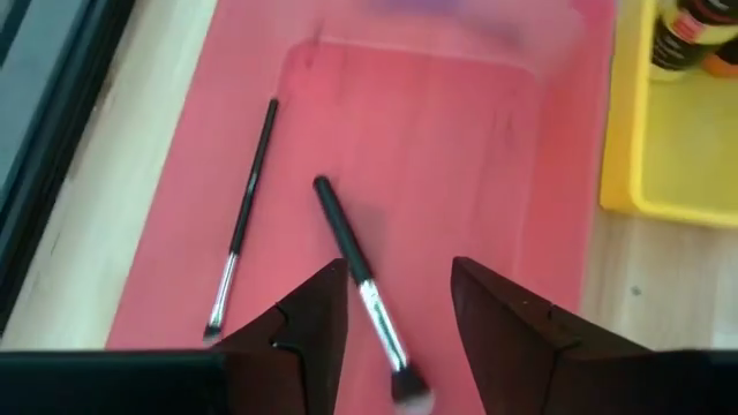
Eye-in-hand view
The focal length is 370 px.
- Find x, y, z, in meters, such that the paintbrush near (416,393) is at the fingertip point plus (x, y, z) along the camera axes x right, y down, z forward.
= (0.013, 0.073, 0.077)
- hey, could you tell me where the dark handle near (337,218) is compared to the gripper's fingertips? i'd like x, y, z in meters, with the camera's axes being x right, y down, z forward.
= (-0.030, -0.015, 0.106)
